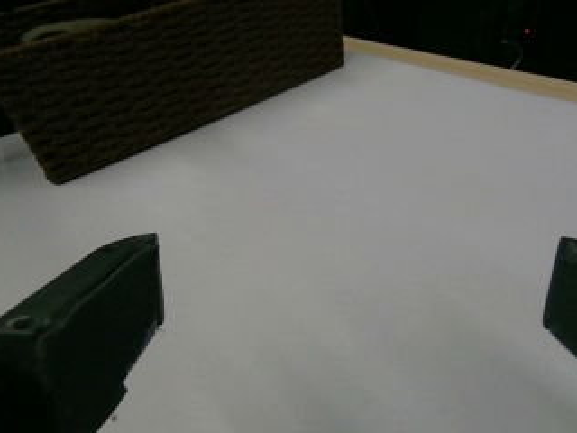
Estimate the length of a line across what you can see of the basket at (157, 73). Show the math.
Physical size: about 37.0 cm
Opposite edges: (1, 104), (342, 28)
Size in the image = sqrt((342 - 1)^2 + (104 - 28)^2) = 349 px
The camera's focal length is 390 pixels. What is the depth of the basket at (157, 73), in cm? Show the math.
Distance from the camera = focal length * physical size / size in the image = 390 * 37.0 / 349 = 41.3 cm
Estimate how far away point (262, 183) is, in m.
0.340
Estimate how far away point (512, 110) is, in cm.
37.5
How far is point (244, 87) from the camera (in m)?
0.445
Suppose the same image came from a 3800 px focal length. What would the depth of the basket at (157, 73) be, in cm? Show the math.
Distance from the camera = focal length * physical size / size in the image = 3800 * 37.0 / 349 = 402.9 cm
